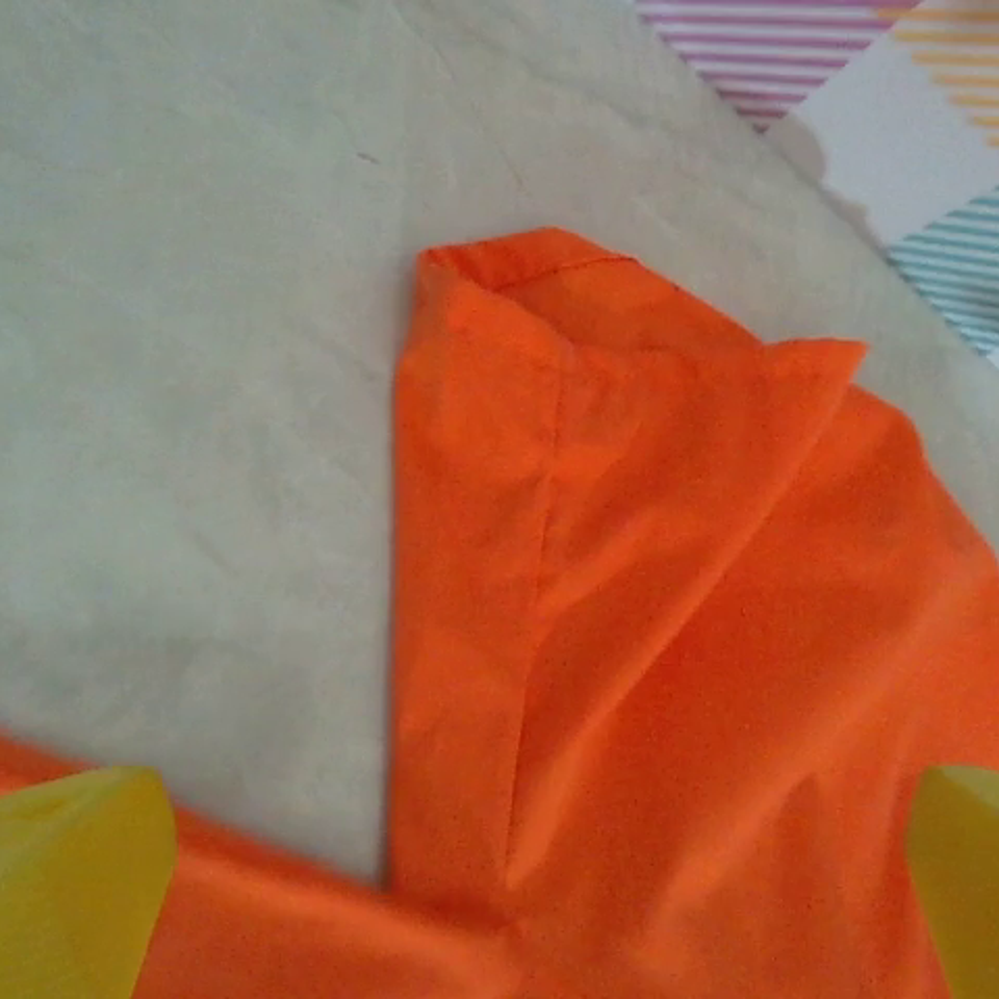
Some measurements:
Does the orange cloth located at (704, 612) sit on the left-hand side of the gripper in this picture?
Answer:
no
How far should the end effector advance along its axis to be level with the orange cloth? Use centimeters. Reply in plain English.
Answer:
In the gripper's forward direction, the gap from the tips to the orange cloth measures 20.3 centimeters.
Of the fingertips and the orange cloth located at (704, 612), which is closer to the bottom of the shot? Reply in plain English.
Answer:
The fingertips are closer to the bottom edge than the orange cloth located at (704, 612).
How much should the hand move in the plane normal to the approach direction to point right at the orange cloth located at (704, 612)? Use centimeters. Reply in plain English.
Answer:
The alignment correction needed for the orange cloth located at (704, 612) in the gripper frame is 6.7 centimeters right and 10.9 centimeters down.
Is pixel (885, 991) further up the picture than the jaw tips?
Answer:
No.
